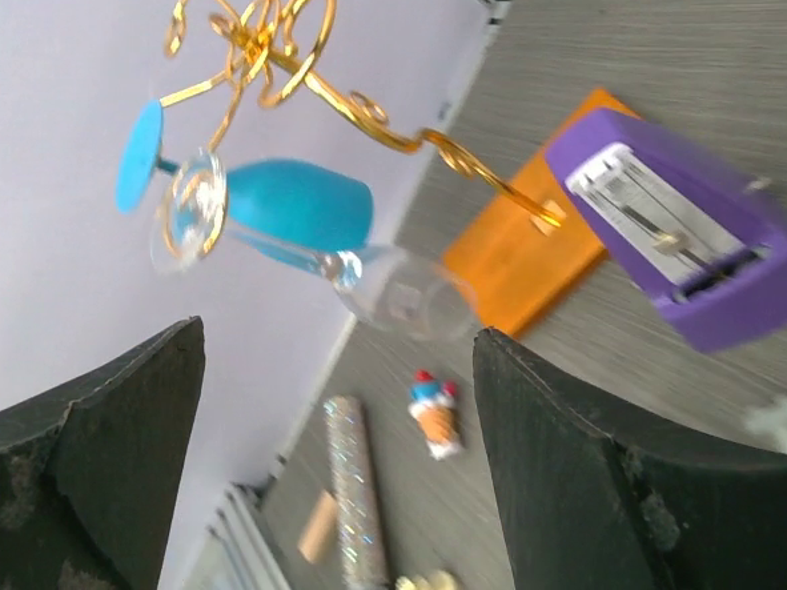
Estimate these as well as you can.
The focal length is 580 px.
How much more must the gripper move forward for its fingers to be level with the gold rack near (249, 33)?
22.7cm more.

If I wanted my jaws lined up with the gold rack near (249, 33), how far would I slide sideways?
5.2cm left, more or less.

